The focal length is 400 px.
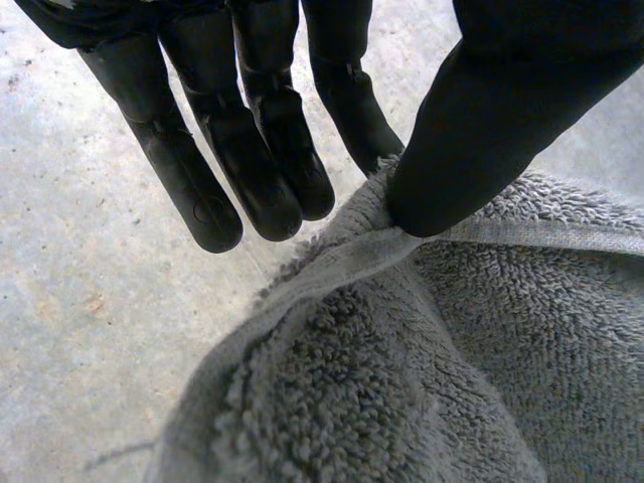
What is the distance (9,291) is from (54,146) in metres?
0.227

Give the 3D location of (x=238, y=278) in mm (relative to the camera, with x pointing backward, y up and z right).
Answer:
(-659, -56, -140)

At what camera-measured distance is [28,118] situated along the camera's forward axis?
1.980ft

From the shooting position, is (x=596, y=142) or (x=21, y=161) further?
(x=596, y=142)

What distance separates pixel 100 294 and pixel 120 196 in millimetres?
155

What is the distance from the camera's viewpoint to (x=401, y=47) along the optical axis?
2.808 feet

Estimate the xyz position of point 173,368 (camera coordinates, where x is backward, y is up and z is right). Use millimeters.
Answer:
(-603, -190, -229)

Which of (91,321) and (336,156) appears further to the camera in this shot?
(336,156)

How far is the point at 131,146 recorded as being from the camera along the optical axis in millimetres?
644

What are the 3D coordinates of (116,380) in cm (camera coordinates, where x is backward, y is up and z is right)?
(-57.7, -20.0, -30.4)

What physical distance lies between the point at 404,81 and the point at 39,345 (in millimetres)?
809

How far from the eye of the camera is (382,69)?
2.719ft

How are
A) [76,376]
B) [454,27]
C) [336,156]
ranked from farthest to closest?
[454,27] → [336,156] → [76,376]

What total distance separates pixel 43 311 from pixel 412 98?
77.0cm

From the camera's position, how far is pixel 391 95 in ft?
2.704

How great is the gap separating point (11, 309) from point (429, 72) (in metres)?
0.879

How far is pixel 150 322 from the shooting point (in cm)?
60.5

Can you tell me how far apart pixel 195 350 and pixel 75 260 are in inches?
8.86

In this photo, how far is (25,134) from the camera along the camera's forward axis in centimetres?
59.8

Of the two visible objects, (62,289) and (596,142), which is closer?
(62,289)

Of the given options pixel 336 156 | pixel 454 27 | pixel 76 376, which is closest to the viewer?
pixel 76 376

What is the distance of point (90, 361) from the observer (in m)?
0.571

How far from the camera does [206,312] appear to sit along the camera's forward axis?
2.077 ft
